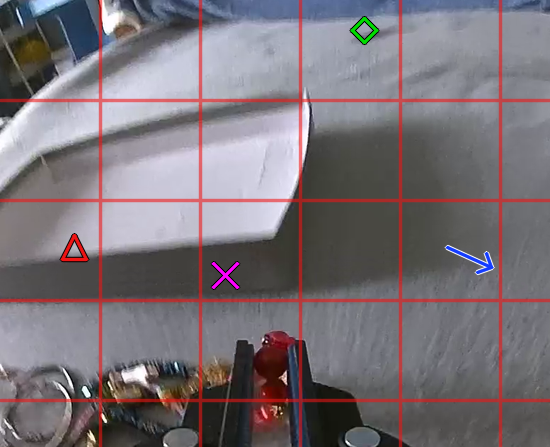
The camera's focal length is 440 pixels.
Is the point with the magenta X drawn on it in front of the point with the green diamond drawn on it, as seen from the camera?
Yes.
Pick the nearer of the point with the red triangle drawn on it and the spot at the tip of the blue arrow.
spot at the tip of the blue arrow
